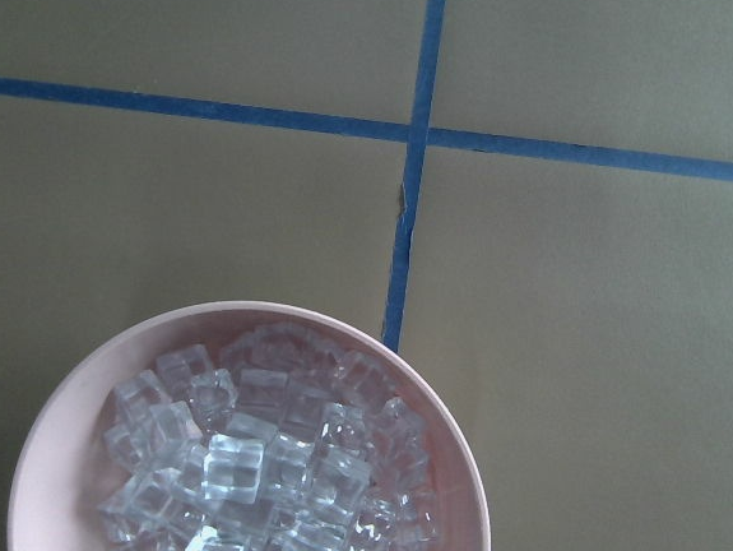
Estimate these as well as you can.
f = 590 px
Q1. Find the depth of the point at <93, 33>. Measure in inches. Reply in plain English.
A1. I'd say 13.6 in.

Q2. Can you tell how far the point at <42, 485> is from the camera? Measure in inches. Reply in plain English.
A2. Close to 10.2 in.

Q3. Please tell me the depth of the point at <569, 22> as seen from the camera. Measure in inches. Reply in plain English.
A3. 12.9 in from the camera.

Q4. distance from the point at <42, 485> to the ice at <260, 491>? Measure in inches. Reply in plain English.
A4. Just about 3.7 in.

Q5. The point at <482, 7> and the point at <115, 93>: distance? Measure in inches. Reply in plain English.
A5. Somewhere around 8.5 in.

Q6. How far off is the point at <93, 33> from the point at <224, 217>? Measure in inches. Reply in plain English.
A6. My estimate is 5.2 in.

